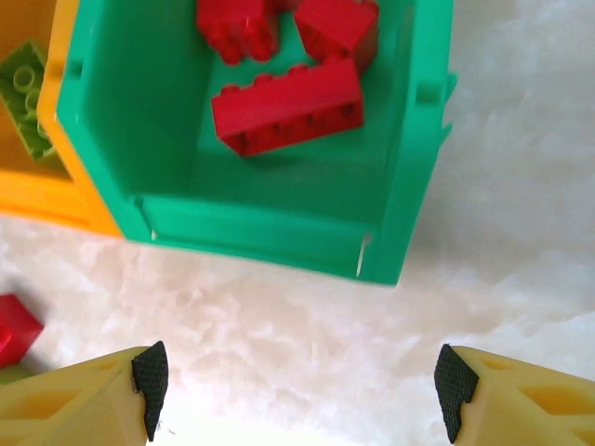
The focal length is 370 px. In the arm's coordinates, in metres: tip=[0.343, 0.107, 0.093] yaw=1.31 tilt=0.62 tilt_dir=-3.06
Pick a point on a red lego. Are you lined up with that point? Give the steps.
Red lego: at (14, 330)
Where the gripper would land if lowered vertically: (338, 322)
Error right in the image ~ -0.173 m
Error up in the image ~ -0.006 m
Image right, in the arm's axes = (cos(yaw), sin(yaw)) = (cos(1.31), sin(1.31)) = (0.258, 0.966)
Image up, in the arm's axes = (-sin(yaw), cos(yaw)) = (-0.966, 0.258)
Move = error right * image right + error up * image up = -0.173 * (0.258, 0.966) + (-0.006) * (-0.966, 0.258) = (-0.039, -0.169) m
Goal = tip + move = (0.343, 0.107) + (-0.039, -0.169) = (0.304, -0.062) m
Length of the move = sqrt((-0.039)**2 + (-0.169)**2) = 0.173 m
Lined up (within 0.02 m)? 0.173 >= 0.02, so no
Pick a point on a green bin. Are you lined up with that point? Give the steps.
Green bin: at (279, 232)
Where the gripper would land if lowered vertically: (338, 322)
Error right in the image ~ -0.017 m
Error up in the image ~ 0.039 m
Image right, in the arm's axes = (cos(yaw), sin(yaw)) = (cos(1.31), sin(1.31)) = (0.258, 0.966)
Image up, in the arm's axes = (-sin(yaw), cos(yaw)) = (-0.966, 0.258)
Move = error right * image right + error up * image up = -0.017 * (0.258, 0.966) + 0.039 * (-0.966, 0.258) = (-0.042, -0.006) m
Goal = tip + move = (0.343, 0.107) + (-0.042, -0.006) = (0.301, 0.101) m
Length of the move = sqrt((-0.042)**2 + (-0.006)**2) = 0.042 m
Lined up (within 0.02 m)? 0.042 >= 0.02, so no
